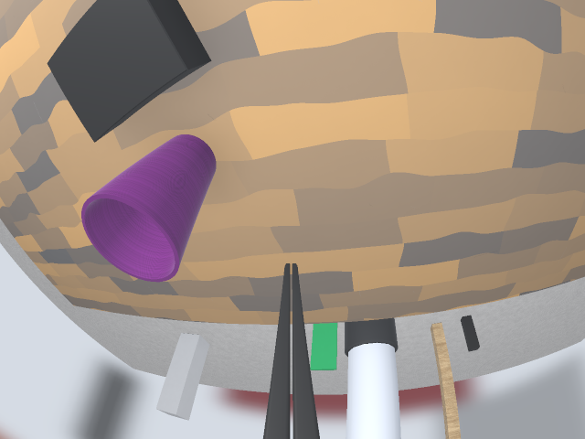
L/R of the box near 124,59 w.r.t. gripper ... left
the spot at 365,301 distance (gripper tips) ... 24 cm
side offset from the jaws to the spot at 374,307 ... right by 11 cm
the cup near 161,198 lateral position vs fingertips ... left by 8 cm
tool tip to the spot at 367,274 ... 19 cm
